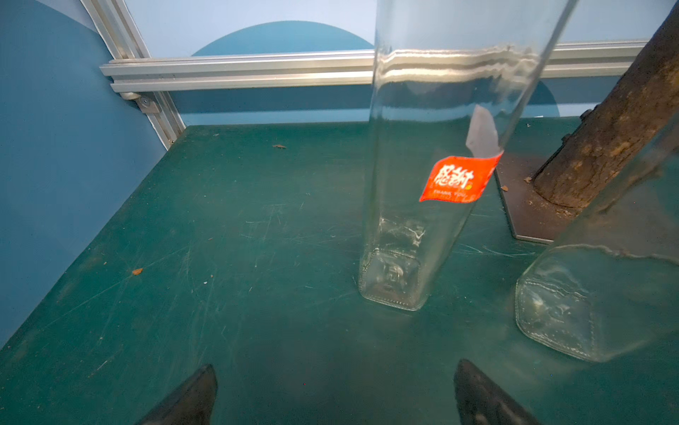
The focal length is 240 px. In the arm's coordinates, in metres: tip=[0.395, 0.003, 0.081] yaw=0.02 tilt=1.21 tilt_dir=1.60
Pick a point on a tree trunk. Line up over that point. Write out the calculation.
Tree trunk: pixel (569, 170)
Going straight down, the gripper lands at: (338, 401)
Error right in the image ≈ 0.218 m
Error up in the image ≈ 0.162 m
Image right, in the arm's axes = (cos(yaw), sin(yaw)) = (cos(0.02), sin(0.02)) = (1.000, 0.020)
Image up, in the arm's axes = (-sin(yaw), cos(yaw)) = (-0.020, 1.000)
Move = error right × image right + error up × image up = 0.218 × (1.000, 0.020) + 0.162 × (-0.020, 1.000) = (0.215, 0.166) m
Goal = tip + move = (0.395, 0.003) + (0.215, 0.166) = (0.610, 0.169) m
Length of the move = √(0.215² + 0.166²) = 0.272 m
Lined up already (within 0.02 m)? 0.272 ≥ 0.02, so no
